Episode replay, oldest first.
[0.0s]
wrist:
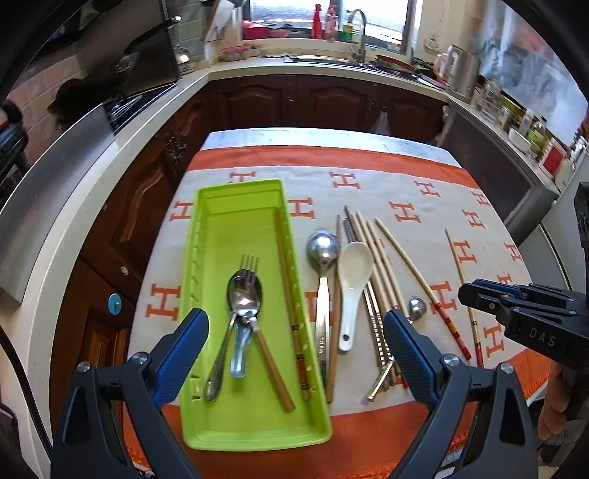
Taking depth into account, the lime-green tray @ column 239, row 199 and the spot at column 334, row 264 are 156 mm apart.
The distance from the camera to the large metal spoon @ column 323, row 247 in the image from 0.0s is 275 mm.
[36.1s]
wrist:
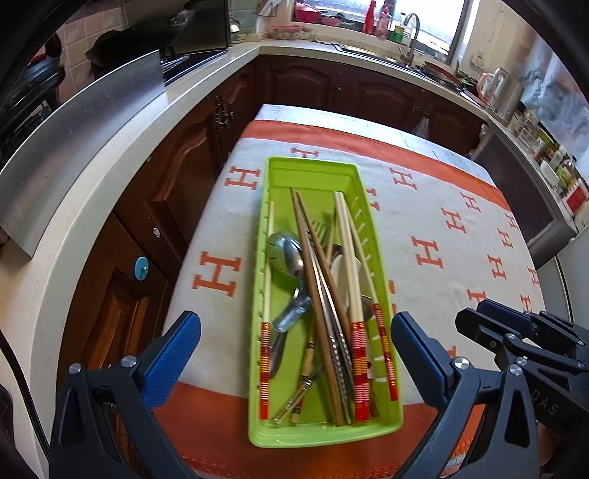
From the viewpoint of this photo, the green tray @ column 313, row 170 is 281 mm away.
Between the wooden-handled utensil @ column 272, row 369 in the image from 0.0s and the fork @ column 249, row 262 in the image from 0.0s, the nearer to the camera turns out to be the wooden-handled utensil.
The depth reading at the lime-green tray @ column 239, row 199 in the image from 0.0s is 305 mm.
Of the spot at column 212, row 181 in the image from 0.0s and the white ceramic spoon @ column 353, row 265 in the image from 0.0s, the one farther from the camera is the spot at column 212, row 181 in the image from 0.0s.
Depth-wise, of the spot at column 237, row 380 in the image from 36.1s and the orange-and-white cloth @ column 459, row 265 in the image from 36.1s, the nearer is the spot at column 237, row 380 in the image from 36.1s.
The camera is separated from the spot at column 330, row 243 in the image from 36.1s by 235 mm.
